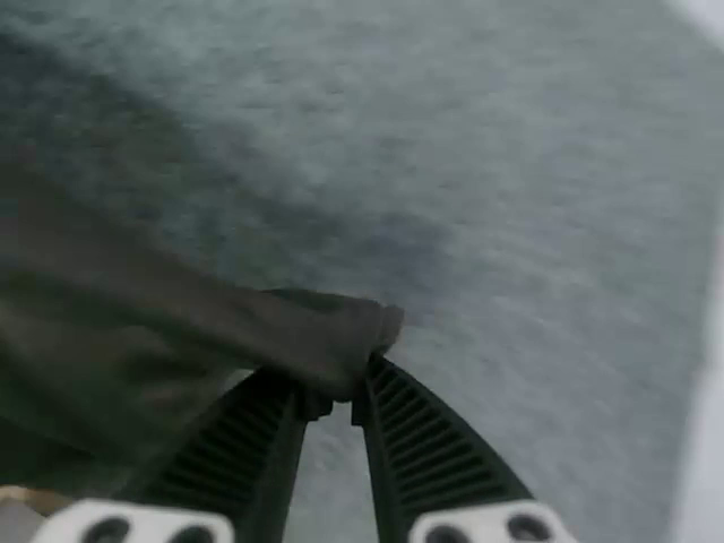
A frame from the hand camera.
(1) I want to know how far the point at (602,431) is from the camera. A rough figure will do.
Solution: About 0.41 meters
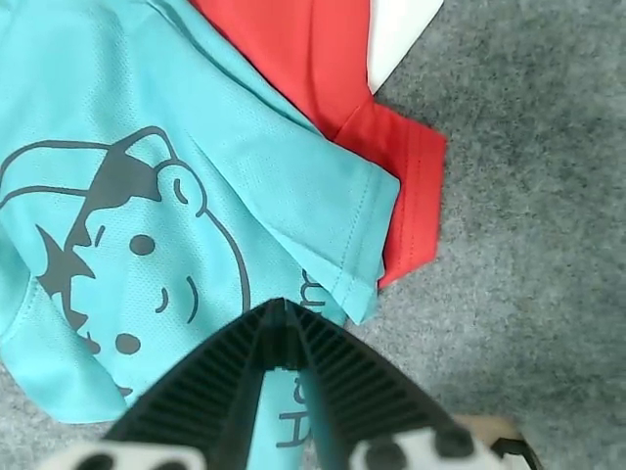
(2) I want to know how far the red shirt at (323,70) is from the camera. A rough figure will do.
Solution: About 0.18 meters
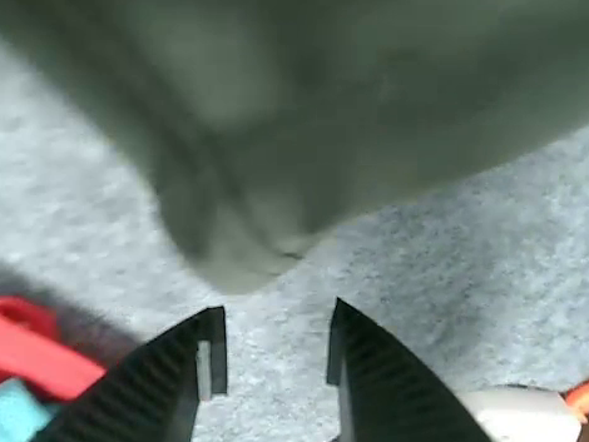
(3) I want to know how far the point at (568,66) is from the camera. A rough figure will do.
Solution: About 0.15 meters
